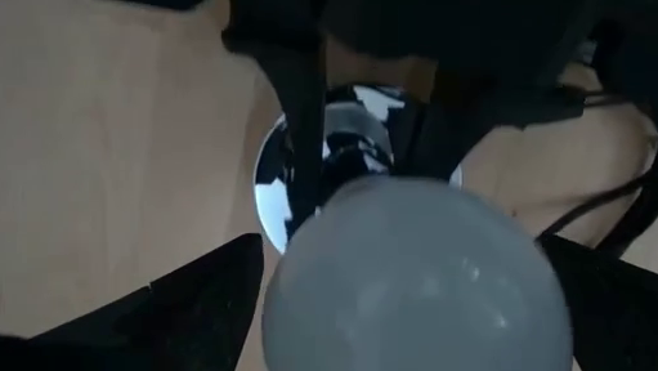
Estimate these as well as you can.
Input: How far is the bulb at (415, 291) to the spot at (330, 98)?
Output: 14.0 cm
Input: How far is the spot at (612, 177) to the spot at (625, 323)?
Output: 17.7 cm
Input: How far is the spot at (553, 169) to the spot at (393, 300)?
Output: 18.0 cm
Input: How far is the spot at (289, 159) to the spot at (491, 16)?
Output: 14.4 cm
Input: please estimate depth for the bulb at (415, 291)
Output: 7.2 cm
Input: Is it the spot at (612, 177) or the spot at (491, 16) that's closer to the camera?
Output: The spot at (491, 16)
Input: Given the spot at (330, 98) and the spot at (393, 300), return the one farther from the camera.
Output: The spot at (330, 98)
